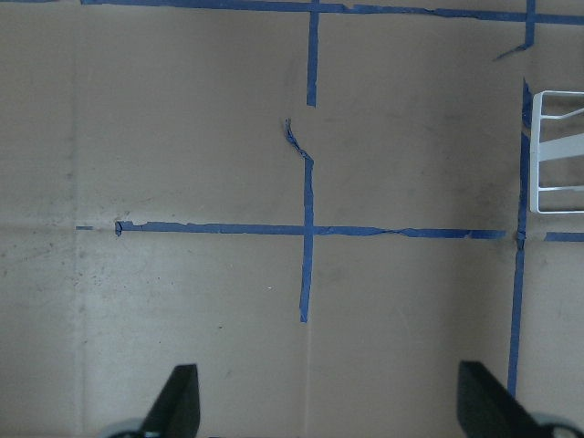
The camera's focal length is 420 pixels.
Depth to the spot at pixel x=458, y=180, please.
The estimated depth of the spot at pixel x=458, y=180 from the camera is 18.4 in.
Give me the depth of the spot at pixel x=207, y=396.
The distance between the lens and the spot at pixel x=207, y=396 is 18.4 in.
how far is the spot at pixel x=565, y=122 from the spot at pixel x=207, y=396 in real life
The spot at pixel x=207, y=396 and the spot at pixel x=565, y=122 are 19.7 in apart.
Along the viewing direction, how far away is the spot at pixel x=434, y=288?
From the lens, the spot at pixel x=434, y=288 is about 18.6 in away.
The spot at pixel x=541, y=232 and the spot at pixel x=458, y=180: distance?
The spot at pixel x=541, y=232 and the spot at pixel x=458, y=180 are 4.4 in apart.
